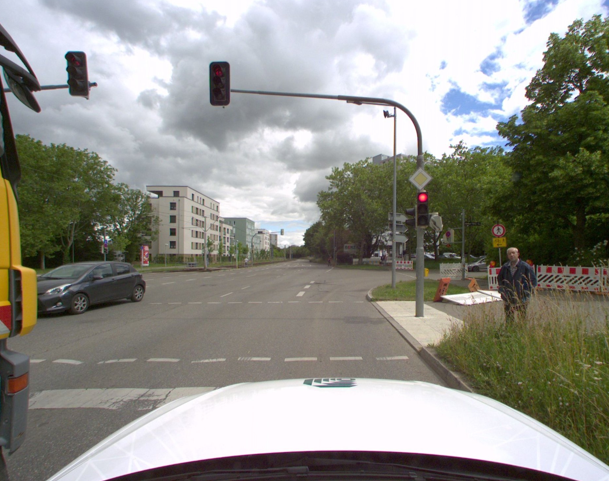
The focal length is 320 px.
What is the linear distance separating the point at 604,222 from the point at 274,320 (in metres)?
18.2

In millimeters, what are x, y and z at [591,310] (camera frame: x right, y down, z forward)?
(3565, 855, 3690)

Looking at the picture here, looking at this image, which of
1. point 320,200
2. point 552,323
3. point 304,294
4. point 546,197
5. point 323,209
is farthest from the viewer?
point 320,200

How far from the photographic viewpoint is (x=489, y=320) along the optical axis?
434 centimetres

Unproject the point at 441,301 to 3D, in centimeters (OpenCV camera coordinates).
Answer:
(455, 202, 1023)

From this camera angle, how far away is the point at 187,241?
75547 mm

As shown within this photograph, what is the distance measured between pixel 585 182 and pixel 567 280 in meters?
11.5

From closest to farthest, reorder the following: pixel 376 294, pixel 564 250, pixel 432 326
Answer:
pixel 432 326
pixel 376 294
pixel 564 250

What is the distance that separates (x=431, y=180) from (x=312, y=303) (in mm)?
5325

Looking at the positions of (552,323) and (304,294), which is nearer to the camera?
(552,323)

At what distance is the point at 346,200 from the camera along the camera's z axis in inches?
1675

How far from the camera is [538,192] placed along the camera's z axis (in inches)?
545

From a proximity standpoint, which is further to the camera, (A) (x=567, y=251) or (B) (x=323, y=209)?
(B) (x=323, y=209)

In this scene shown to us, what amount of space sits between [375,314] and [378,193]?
137ft

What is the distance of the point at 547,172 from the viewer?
13.5 m

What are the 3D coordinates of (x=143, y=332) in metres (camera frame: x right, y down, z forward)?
(-3.40, 1.95, 6.92)

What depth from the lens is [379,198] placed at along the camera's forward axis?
147ft

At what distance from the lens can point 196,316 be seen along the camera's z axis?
28.2 feet

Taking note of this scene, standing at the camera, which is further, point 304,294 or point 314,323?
point 304,294

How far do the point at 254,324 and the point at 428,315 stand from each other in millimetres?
4220

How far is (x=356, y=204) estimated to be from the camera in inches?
1686

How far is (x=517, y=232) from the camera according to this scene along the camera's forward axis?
18.8 metres

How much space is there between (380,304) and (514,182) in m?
11.2
